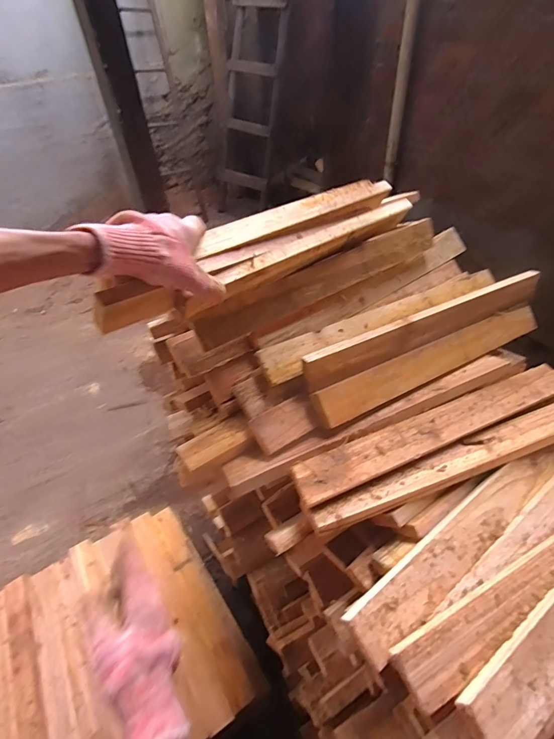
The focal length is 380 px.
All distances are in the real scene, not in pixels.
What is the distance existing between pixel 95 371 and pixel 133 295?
5.679 feet

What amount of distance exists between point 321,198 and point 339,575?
1.882 feet

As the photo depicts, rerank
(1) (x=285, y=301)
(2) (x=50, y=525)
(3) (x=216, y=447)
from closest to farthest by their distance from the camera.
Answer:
(3) (x=216, y=447) → (1) (x=285, y=301) → (2) (x=50, y=525)

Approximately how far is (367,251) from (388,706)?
619mm

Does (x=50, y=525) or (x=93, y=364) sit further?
(x=93, y=364)

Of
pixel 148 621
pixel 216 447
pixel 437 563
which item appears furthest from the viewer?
pixel 216 447

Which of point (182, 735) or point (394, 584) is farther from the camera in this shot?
point (394, 584)

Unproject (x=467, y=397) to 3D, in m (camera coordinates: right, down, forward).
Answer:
(0.294, 0.043, 0.578)

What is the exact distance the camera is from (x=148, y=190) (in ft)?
1.86

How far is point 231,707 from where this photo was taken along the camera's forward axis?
73.7 centimetres

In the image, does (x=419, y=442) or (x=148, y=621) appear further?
(x=419, y=442)

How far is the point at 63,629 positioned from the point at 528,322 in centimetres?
116.8

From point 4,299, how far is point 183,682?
2365 millimetres

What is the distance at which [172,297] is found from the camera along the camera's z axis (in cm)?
43.0

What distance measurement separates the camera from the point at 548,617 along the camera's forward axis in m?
0.37

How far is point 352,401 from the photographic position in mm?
521

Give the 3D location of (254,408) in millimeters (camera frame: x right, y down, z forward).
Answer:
(-30, 54, 510)

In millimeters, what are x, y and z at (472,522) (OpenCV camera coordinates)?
(242, 190, 466)

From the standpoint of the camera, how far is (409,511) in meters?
0.48

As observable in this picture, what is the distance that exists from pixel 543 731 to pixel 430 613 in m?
0.12

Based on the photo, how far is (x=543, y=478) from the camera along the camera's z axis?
0.53 m

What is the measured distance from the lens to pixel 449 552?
439 mm

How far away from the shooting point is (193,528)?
136.3cm
